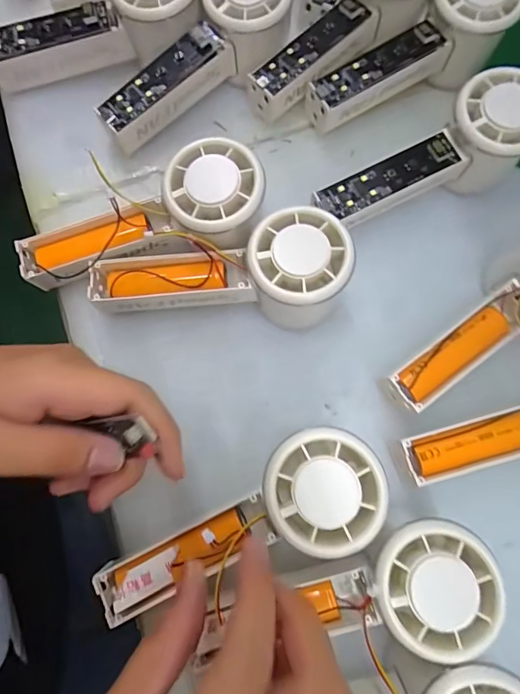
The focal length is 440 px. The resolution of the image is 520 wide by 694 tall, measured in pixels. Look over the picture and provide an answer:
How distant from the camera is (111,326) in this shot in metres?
0.279

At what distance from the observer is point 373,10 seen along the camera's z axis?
29.5 cm

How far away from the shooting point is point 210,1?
273 mm

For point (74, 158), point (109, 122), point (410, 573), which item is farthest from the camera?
point (74, 158)

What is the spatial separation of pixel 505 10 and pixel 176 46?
0.705ft

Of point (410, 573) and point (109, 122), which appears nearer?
point (410, 573)

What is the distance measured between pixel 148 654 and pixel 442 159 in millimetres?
300

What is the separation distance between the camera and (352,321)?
0.291 m

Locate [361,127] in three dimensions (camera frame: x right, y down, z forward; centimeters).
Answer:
(7.6, -16.5, 32.7)

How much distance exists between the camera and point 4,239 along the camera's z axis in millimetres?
1087

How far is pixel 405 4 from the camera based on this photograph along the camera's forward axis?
29.9 cm

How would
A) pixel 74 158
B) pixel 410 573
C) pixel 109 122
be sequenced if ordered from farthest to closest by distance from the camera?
pixel 74 158
pixel 109 122
pixel 410 573

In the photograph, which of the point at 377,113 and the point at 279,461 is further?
the point at 377,113

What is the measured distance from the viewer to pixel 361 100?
30.2 cm

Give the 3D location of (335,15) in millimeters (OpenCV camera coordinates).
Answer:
(51, -227, 294)

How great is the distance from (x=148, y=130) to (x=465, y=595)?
0.321 meters

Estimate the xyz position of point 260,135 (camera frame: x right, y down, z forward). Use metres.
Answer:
(0.000, -0.156, 0.319)

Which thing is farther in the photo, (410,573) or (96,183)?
(96,183)

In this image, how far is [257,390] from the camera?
0.281 m

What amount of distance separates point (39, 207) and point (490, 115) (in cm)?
29.9

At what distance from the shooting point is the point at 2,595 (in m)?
0.305

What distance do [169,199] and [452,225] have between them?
19.0 cm

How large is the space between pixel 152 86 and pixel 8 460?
0.238 m
